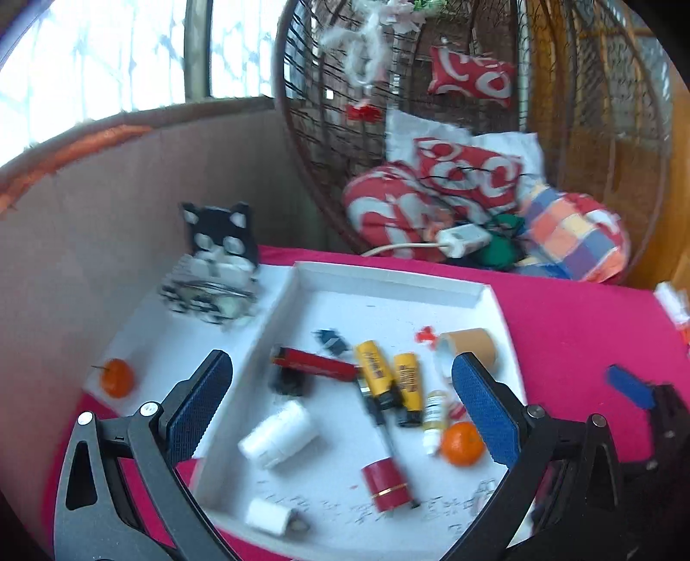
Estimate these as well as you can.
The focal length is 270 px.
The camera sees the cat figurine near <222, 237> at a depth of 12.7 in.
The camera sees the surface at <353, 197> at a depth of 18.3 in.
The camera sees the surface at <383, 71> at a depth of 16.5 in.
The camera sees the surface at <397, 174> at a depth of 22.1 in.
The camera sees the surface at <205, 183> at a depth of 17.1 in.
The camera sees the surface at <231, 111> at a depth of 19.2 in.
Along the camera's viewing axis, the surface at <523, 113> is 26.0 in out.
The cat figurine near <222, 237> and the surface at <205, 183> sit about 7.8 in from each other.
